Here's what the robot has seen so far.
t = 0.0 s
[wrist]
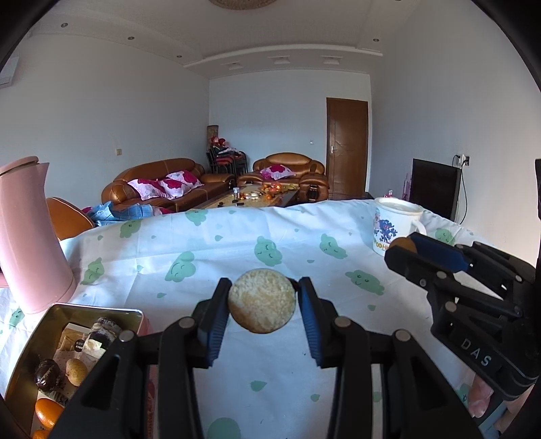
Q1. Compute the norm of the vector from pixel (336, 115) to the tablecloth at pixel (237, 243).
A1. 4.23 metres

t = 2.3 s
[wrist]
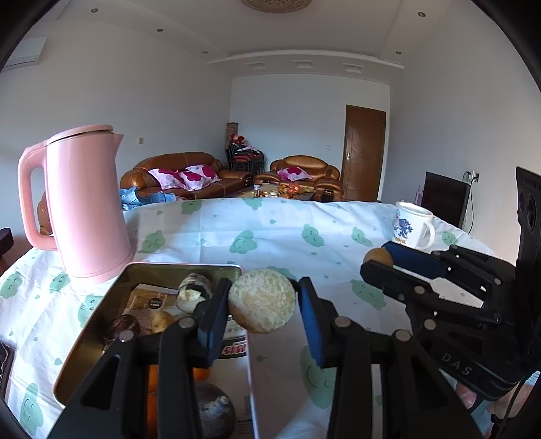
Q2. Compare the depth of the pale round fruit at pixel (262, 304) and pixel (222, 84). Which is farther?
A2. pixel (222, 84)

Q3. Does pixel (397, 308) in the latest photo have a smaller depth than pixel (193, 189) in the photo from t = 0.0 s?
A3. yes

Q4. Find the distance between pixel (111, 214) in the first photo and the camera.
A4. 1.02 metres

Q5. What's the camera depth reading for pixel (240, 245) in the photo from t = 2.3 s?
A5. 0.37 metres

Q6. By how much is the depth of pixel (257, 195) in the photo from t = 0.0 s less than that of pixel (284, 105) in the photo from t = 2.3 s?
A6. 1.80 metres

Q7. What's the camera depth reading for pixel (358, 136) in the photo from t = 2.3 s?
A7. 3.62 metres

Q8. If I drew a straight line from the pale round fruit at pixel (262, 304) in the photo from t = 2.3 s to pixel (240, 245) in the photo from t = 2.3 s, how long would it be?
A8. 0.28 metres

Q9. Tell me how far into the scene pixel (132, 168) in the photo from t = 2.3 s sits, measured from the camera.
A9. 2.25 metres

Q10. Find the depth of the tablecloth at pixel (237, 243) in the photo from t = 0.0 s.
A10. 0.36 metres

